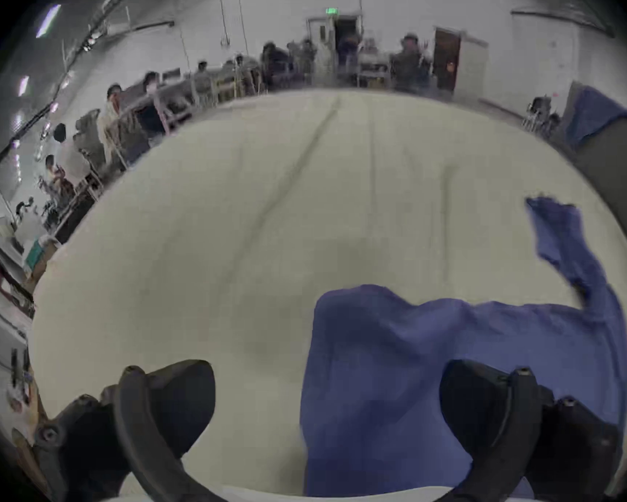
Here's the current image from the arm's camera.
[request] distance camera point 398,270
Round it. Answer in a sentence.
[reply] Seen from the camera, point 398,270 lies at a depth of 7 in.
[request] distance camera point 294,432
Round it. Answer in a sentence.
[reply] Seen from the camera, point 294,432 lies at a depth of 4 in.
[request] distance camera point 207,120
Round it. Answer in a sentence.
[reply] Seen from the camera, point 207,120 lies at a depth of 27 in.
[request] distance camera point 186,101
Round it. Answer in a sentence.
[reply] Seen from the camera, point 186,101 lies at a depth of 43 in.
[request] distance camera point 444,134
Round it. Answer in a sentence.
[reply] Seen from the camera, point 444,134 lies at a depth of 16 in.
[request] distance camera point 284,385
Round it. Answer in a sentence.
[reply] Seen from the camera, point 284,385 lies at a depth of 5 in.
